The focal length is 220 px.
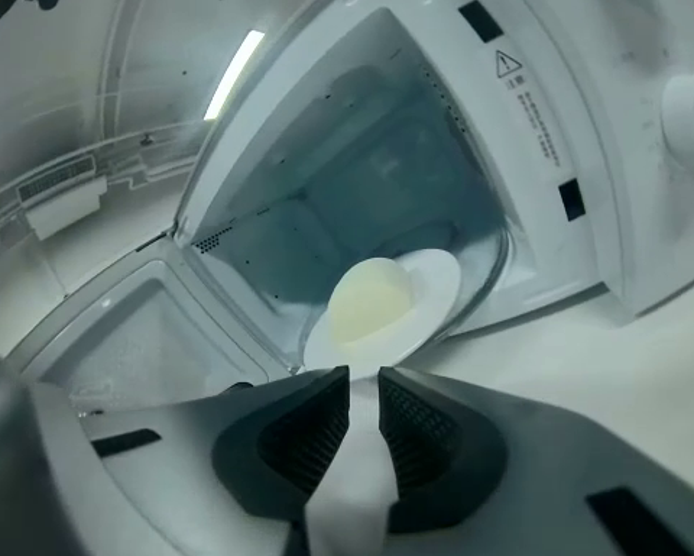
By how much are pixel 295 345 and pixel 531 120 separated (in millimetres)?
298

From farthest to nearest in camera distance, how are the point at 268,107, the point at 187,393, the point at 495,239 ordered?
the point at 187,393, the point at 495,239, the point at 268,107

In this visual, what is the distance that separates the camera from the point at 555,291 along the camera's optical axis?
4.21 inches

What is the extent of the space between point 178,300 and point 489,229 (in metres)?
0.327

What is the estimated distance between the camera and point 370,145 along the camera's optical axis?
0.316 metres

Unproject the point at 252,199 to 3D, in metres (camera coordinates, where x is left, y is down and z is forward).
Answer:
(0.129, -0.105, 0.271)

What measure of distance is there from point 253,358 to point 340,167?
0.327 metres

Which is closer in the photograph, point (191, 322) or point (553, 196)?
point (553, 196)

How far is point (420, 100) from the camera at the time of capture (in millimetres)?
238

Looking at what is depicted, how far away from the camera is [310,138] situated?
0.246m

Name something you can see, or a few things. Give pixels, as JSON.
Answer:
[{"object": "white plate", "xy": [435, 280]}]

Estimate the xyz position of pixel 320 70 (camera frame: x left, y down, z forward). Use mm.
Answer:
(17, -119, 94)

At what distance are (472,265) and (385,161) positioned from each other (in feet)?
0.818

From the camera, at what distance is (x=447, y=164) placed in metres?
0.287

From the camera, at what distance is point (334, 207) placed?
406mm

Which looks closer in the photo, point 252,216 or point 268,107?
point 268,107

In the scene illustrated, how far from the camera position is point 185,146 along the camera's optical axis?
258.6 cm

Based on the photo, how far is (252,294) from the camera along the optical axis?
0.880 ft
